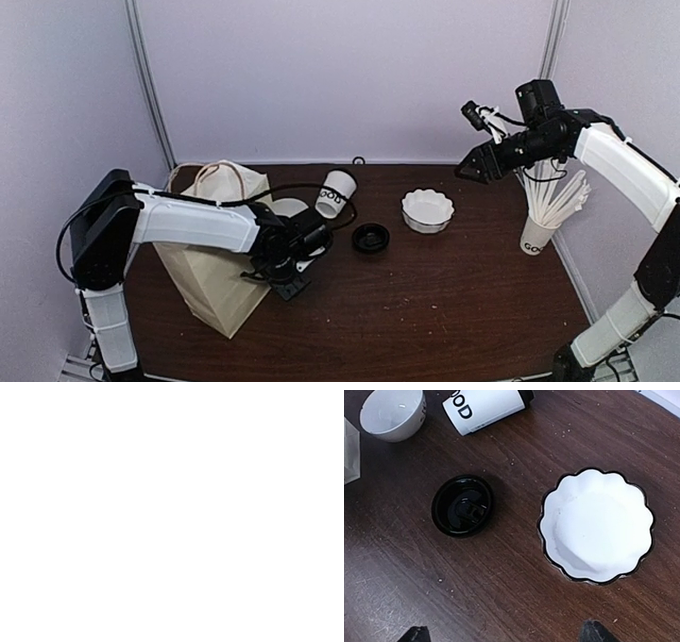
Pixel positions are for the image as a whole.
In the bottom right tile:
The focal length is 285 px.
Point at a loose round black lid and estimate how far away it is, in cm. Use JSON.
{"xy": [463, 505], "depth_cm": 38.7}
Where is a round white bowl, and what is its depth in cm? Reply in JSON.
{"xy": [393, 408], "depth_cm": 46.6}
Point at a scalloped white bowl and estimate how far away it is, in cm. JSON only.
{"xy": [596, 525], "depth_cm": 34.2}
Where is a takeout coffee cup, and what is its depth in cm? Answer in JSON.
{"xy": [486, 397], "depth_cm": 38.2}
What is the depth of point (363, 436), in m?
0.491
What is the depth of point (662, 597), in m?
0.297
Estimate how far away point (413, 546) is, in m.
0.384
